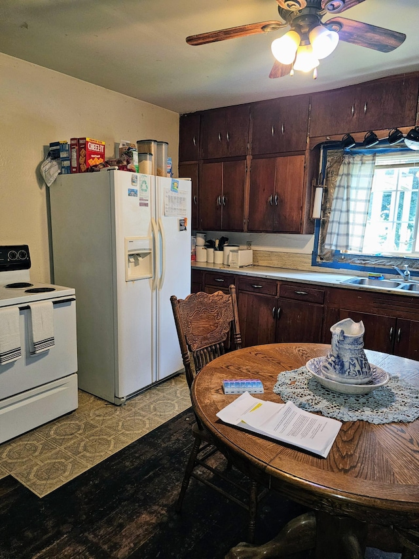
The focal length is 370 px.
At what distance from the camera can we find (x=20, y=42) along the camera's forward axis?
2385 millimetres

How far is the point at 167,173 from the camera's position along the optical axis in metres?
3.01

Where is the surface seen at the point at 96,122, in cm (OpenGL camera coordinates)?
(-99, 138, -321)

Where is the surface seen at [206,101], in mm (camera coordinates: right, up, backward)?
(-29, 1731, -3576)

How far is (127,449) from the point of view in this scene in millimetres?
2176

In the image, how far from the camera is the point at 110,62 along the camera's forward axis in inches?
104

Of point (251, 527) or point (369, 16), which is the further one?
point (369, 16)

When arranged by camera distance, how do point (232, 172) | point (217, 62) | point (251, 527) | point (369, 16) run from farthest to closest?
point (232, 172) → point (217, 62) → point (369, 16) → point (251, 527)

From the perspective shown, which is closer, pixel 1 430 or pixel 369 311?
pixel 1 430

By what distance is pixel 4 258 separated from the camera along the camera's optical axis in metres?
2.62

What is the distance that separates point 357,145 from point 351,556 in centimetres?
301

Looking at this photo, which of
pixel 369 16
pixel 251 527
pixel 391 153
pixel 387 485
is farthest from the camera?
pixel 391 153

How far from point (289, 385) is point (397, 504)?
0.57 m

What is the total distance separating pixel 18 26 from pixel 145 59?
2.62ft

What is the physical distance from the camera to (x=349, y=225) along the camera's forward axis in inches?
134

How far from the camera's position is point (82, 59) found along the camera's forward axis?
2619 mm

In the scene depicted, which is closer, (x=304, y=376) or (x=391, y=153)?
(x=304, y=376)

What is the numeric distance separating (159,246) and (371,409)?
199 cm

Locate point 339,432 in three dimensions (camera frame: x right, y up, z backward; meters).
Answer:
(0.38, -0.44, -1.06)

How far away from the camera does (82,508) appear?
172 cm

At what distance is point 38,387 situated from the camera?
2328mm

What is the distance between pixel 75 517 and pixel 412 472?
148 centimetres

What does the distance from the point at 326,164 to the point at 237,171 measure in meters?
0.85
